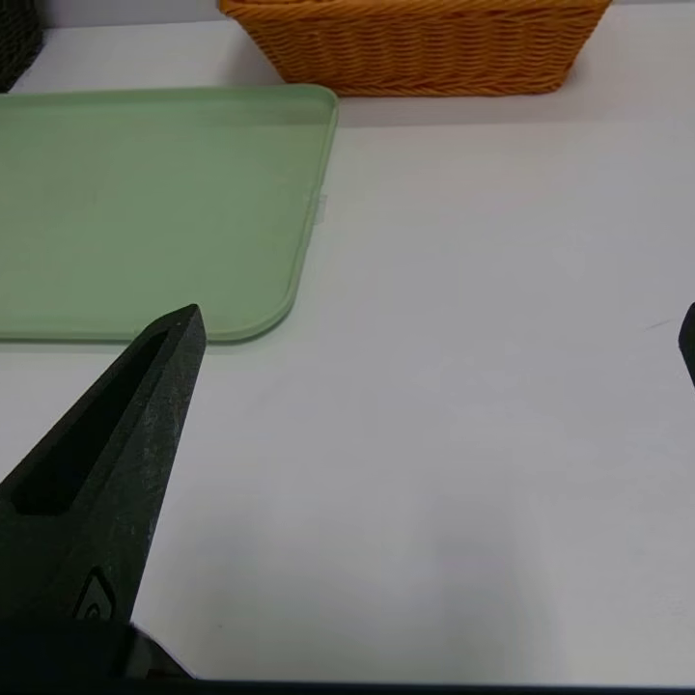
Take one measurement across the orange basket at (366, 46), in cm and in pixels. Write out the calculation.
Real span ≈ 23.5 cm
Edges: (261, 48), (580, 48)
Span in pixels = 580 - 261 = 319 px
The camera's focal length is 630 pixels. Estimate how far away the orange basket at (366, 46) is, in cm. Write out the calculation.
Distance from the camera = focal length × real span / span in pixels = 630 × 23.5 / 319 = 46.4 cm
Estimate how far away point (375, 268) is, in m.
0.375
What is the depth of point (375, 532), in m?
0.271
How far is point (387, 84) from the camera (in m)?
0.491
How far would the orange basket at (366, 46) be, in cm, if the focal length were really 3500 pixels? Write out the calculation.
Distance from the camera = focal length × real span / span in pixels = 3500 × 23.5 / 319 = 257.8 cm
